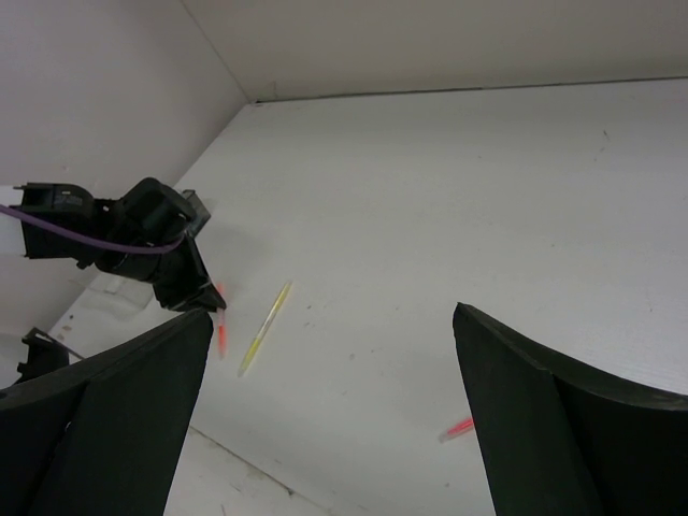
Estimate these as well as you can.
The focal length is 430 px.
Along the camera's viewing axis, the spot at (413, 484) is 0.41 metres out.
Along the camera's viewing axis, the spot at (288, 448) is 0.48 metres out.
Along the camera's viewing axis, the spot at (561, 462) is 0.07 metres out.
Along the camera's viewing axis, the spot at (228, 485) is 0.48 metres out.
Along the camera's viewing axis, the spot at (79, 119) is 0.82 metres out.
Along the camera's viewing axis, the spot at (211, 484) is 0.48 metres out.
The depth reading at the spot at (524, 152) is 0.62 metres.
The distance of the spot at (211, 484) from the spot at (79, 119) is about 0.73 metres.
